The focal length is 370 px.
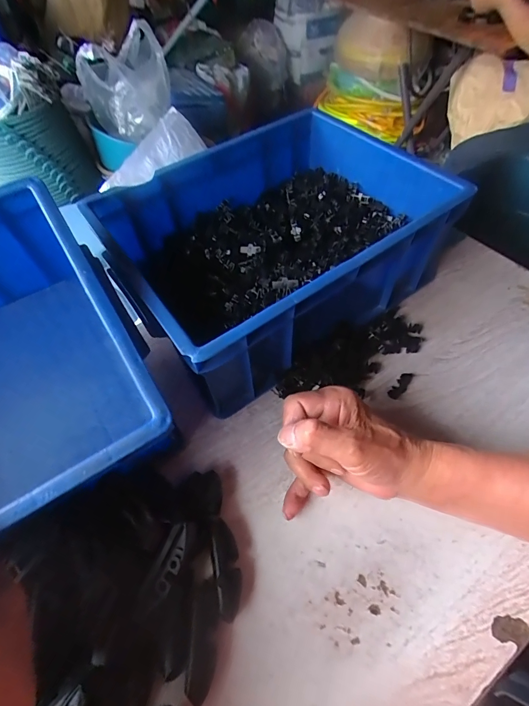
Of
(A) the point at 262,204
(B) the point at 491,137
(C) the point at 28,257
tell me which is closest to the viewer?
(C) the point at 28,257

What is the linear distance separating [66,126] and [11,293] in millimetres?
1064

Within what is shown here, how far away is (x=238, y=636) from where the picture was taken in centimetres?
27.5

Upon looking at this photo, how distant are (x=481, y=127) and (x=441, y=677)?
5.278ft

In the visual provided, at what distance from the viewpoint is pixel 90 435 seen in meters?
0.364

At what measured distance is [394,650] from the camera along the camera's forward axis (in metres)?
0.268

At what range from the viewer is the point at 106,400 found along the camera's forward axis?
0.376 m

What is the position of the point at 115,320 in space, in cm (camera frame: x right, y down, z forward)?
(-11.4, -2.5, 27.9)

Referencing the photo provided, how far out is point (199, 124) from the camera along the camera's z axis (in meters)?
1.756

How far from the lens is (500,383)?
0.388m

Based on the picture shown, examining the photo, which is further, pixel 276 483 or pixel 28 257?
pixel 28 257

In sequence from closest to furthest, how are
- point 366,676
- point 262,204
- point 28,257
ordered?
1. point 366,676
2. point 28,257
3. point 262,204

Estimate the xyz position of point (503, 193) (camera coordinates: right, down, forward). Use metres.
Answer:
(0.485, -0.323, 0.740)

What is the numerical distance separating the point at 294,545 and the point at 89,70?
4.541 ft

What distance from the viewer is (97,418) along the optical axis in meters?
0.371

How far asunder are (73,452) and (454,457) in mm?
344

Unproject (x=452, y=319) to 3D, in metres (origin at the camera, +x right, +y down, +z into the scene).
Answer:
(0.223, -0.040, 0.435)

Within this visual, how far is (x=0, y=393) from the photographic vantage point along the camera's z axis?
0.379 m

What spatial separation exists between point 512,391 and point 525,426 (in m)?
0.039

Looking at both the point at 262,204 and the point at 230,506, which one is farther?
the point at 262,204

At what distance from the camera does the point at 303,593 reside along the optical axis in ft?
0.955

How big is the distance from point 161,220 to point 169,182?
0.047 metres

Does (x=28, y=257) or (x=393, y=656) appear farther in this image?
(x=28, y=257)
